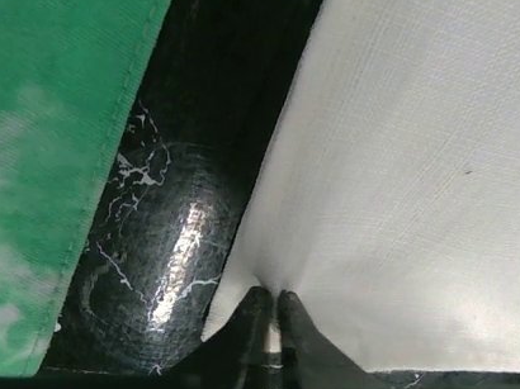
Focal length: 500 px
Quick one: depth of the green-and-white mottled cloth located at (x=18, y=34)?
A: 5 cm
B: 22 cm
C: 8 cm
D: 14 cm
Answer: C
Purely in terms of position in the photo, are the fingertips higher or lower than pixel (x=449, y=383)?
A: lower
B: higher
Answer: B
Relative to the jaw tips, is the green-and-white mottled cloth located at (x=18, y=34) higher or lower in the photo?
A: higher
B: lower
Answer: A
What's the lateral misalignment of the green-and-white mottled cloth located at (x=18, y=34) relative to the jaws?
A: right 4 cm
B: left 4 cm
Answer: B
